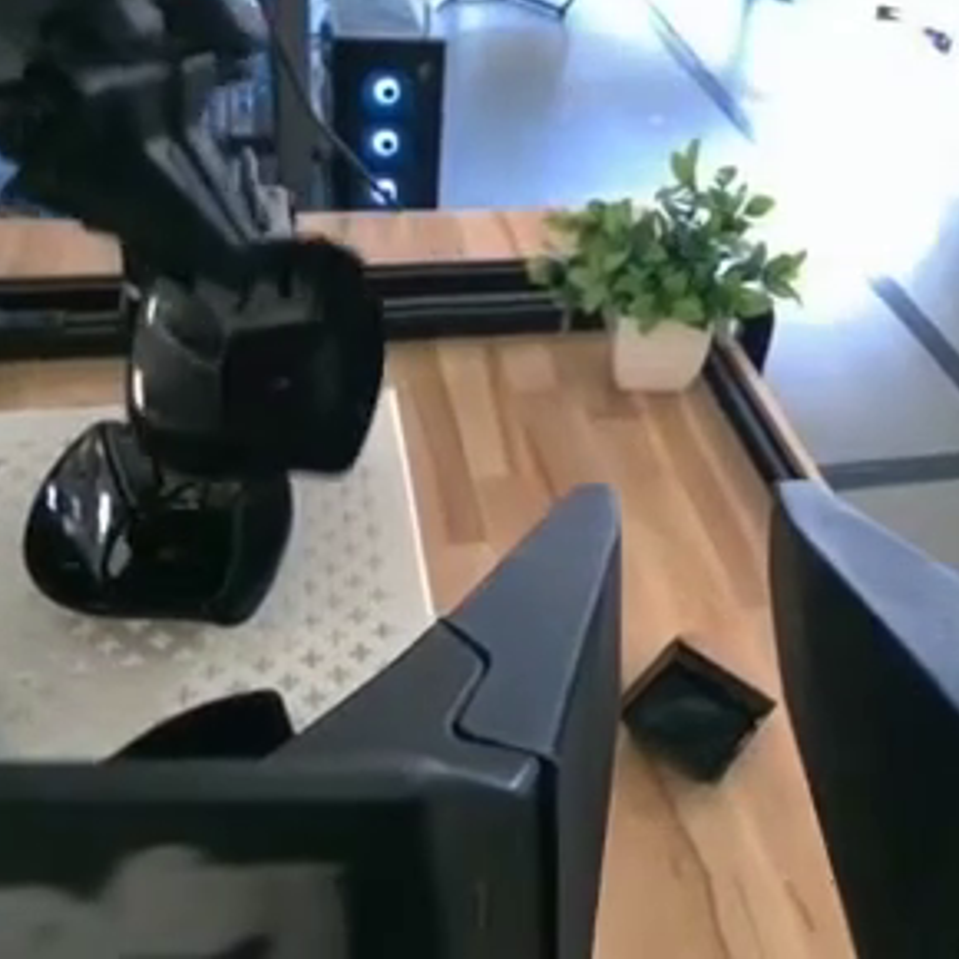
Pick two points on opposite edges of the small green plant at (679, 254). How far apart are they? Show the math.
Actual size ~ 15.1 cm
Edge pixels: (576, 310), (772, 205)
Apparent size = sqrt((772 - 576)**2 + (310 - 205)**2) = 222 px
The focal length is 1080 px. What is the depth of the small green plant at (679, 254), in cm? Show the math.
Depth = focal length * actual size / apparent size = 1080 * 15.1 / 222 = 73.5 cm
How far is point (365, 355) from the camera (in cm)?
36.9
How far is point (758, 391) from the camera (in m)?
0.751
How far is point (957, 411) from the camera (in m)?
2.267
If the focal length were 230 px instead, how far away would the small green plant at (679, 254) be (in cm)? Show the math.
Depth = focal length * actual size / apparent size = 230 * 15.1 / 222 = 15.6 cm
